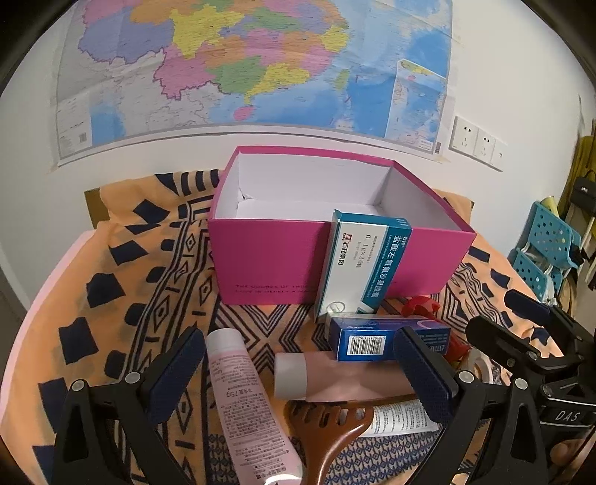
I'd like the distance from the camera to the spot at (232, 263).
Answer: I'd estimate 19.6 centimeters.
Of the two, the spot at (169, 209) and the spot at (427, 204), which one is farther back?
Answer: My answer is the spot at (169, 209).
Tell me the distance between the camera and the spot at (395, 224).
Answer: Somewhere near 16.7 centimeters.
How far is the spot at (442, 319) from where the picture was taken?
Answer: 24.4 centimeters.
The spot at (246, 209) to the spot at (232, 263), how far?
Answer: 20.6 centimeters
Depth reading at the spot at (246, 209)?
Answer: Maybe 37.8 centimeters.
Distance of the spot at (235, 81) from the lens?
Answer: Estimated at 29.6 centimeters.
